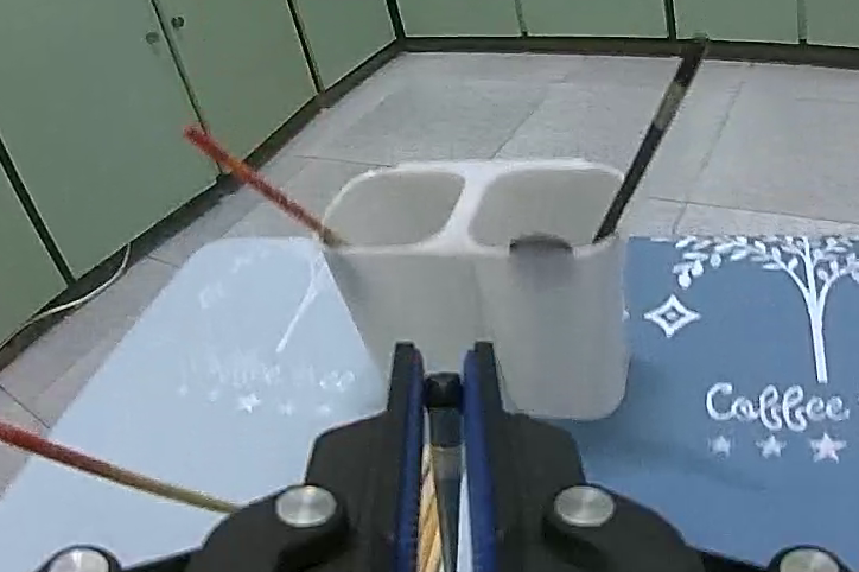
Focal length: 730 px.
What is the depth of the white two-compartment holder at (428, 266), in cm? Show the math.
Physical span ≈ 13.9 cm
Opposite edges: (342, 292), (622, 288)
Span in pixels = √((622 - 342)² + (292 - 288)²) = 280 px
Distance from the camera = focal length · physical span / span in pixels = 730 · 13.9 / 280 = 36.2 cm
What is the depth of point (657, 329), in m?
0.42
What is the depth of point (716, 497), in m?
0.31
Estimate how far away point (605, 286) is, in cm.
32.5
